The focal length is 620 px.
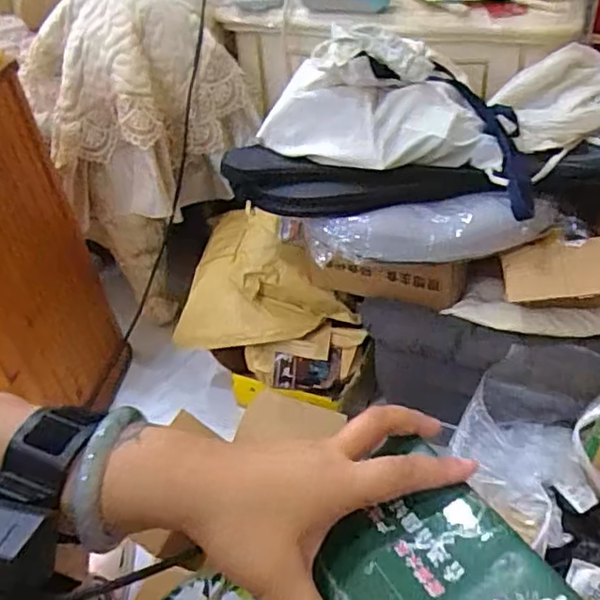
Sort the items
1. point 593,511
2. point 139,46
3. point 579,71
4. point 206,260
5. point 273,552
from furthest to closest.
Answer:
point 206,260, point 139,46, point 579,71, point 593,511, point 273,552

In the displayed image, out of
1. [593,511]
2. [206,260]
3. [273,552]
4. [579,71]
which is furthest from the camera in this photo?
[206,260]

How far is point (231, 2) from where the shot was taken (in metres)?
1.135

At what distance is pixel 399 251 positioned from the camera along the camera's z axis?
0.845 meters

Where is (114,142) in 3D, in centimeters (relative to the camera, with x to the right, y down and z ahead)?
(-34.4, -29.6, 115.8)

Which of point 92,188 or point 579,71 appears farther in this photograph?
point 92,188

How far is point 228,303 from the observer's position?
1.105 metres

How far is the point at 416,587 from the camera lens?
335 mm

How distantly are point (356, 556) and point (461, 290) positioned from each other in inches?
25.50

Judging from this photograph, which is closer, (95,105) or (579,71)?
(579,71)

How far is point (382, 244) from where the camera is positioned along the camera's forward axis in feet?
2.788

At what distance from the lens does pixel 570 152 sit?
844mm

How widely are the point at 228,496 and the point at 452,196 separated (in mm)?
636

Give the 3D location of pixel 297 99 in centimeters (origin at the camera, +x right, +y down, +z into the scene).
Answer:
(-0.3, -30.3, 90.8)

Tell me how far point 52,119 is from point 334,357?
2.262ft

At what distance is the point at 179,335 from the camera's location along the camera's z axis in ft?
3.816

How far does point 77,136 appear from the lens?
3.834ft

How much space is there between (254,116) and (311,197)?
1.352 ft

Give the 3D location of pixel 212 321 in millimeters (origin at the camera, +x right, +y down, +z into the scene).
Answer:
(-153, 34, 1113)

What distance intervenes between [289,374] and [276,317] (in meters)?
0.101

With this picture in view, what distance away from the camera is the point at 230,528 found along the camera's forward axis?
330 millimetres

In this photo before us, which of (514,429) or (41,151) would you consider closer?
(514,429)

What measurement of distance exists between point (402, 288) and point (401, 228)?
144 mm
